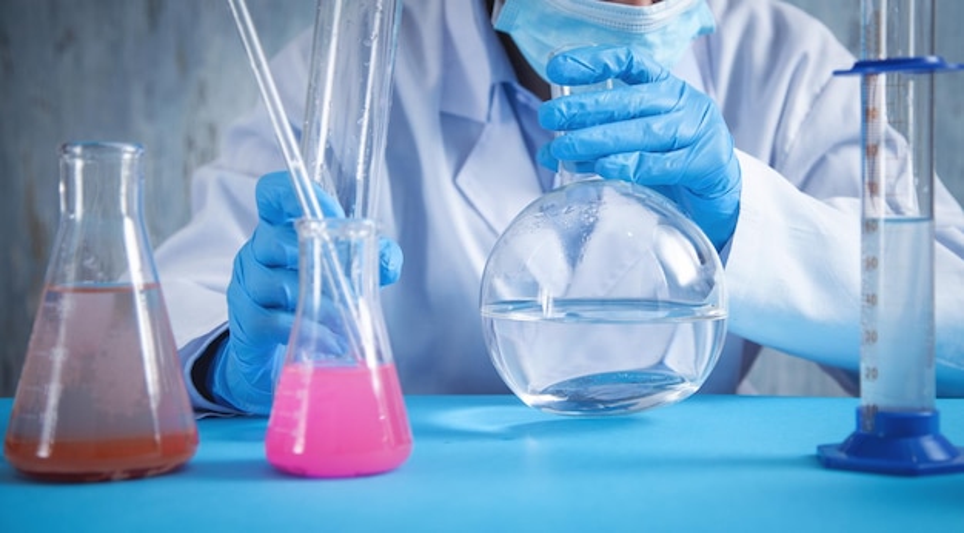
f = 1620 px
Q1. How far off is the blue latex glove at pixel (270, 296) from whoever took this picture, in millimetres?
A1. Somewhere near 970 millimetres.

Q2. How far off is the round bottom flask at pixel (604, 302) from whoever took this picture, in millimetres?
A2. Somewhere near 906 millimetres.

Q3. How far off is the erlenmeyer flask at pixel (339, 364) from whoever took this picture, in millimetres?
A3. Somewhere near 774 millimetres.

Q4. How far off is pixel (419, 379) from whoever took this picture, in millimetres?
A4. Somewhere near 1364 millimetres.

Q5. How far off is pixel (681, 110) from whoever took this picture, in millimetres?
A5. Somewhere near 1068 millimetres.

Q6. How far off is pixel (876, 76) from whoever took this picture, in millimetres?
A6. Somewhere near 798 millimetres.

